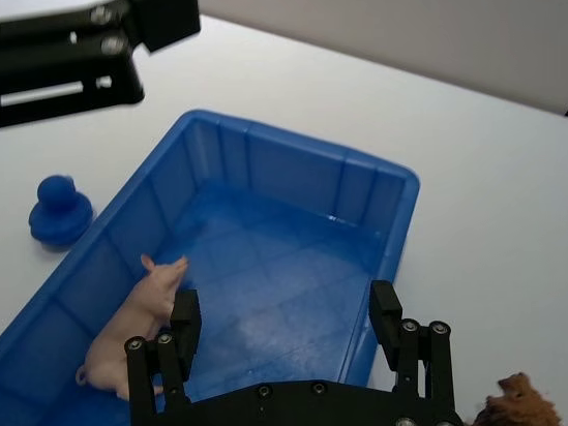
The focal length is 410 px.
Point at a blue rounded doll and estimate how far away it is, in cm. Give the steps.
Position in the image: (57, 213)
Opposite edges: (37, 239), (76, 190)
Apparent size = sqrt((76 - 37)^2 + (239 - 190)^2) = 63 px
Real size: about 4.6 cm
Depth = focal length * real size / apparent size = 410 * 4.6 / 63 = 29.9 cm
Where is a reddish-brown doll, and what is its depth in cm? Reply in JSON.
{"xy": [515, 415], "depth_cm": 18.9}
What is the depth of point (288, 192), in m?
0.33
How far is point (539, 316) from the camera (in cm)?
28.6
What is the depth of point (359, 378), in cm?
19.5
